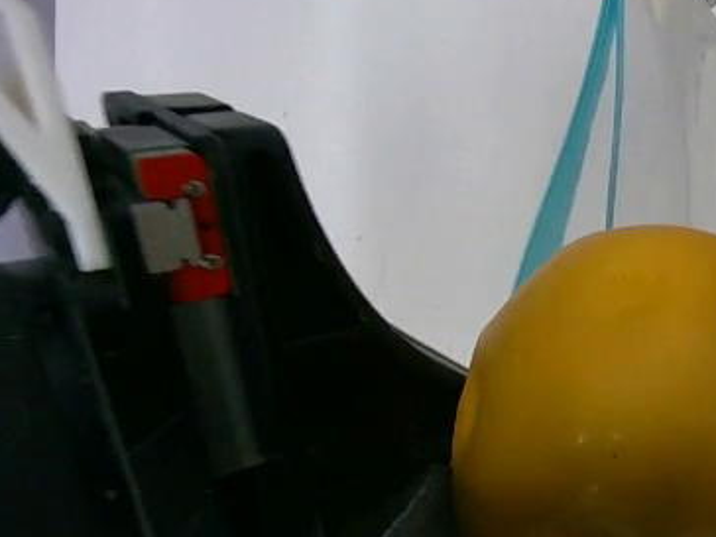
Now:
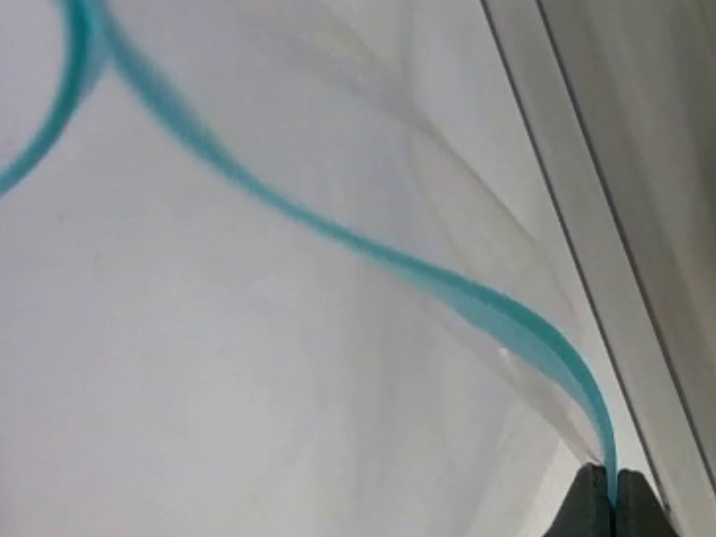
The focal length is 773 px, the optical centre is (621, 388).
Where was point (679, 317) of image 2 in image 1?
out of view
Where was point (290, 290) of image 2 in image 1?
hidden
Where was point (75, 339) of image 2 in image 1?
hidden
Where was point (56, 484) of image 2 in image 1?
hidden
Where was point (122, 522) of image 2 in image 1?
hidden
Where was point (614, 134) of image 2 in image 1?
out of view
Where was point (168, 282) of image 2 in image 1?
[435, 289]
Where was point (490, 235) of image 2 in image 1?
hidden
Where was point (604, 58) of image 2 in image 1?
out of view
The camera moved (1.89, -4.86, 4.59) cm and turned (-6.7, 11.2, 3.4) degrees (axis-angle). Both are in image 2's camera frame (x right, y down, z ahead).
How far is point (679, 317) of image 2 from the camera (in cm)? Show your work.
In image 1: out of view, so can't triangulate
Depth by eye ≈ 31.6 cm
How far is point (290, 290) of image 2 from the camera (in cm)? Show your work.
In image 1: hidden, so can't triangulate
Depth by eye ≈ 35.4 cm
